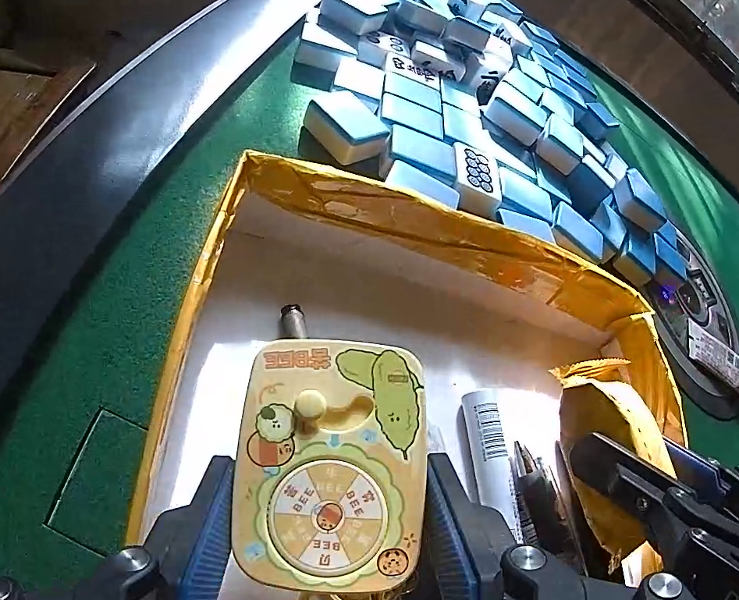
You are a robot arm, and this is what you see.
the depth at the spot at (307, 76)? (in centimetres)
around 29.9 centimetres
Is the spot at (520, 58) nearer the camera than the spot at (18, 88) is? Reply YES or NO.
YES
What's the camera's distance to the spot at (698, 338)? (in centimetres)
around 33.0 centimetres
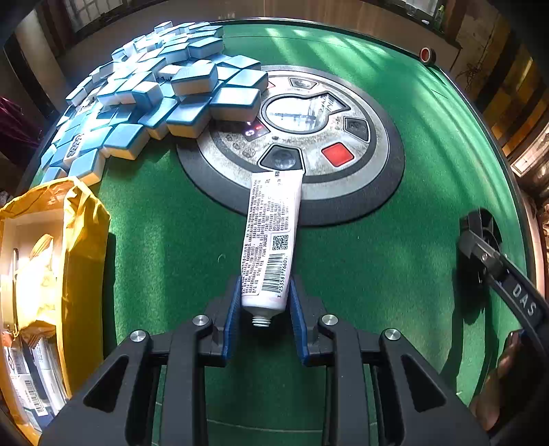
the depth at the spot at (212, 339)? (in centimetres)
around 7.2 centimetres
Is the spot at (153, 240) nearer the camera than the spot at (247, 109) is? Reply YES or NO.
YES
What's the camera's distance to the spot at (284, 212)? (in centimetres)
around 12.5 centimetres
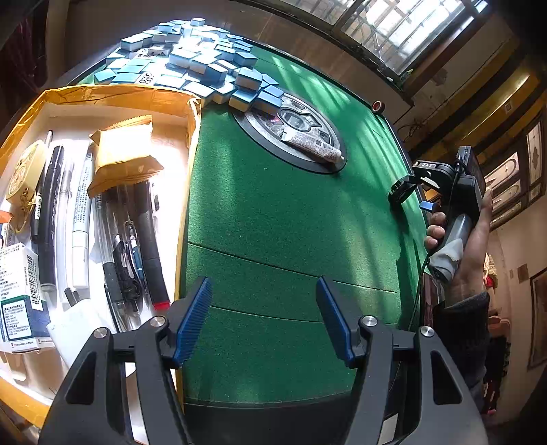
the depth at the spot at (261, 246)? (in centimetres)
around 20.6 centimetres
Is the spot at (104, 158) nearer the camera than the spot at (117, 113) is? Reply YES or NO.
YES
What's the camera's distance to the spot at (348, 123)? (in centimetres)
around 44.4 centimetres
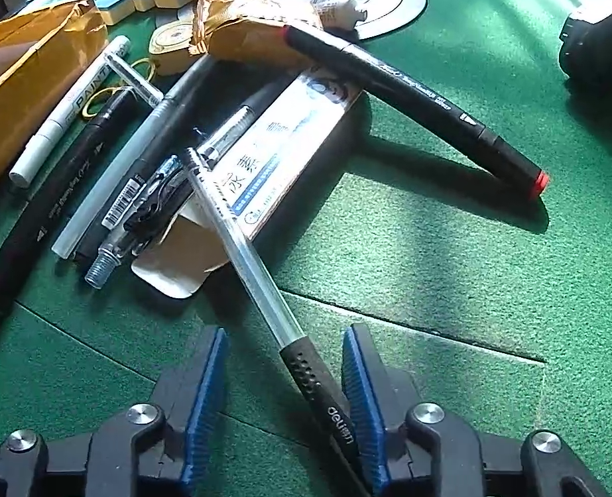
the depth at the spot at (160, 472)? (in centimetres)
around 6.6 centimetres
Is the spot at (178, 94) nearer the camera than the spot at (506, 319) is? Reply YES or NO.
NO
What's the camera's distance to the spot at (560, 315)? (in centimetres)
around 13.2 centimetres
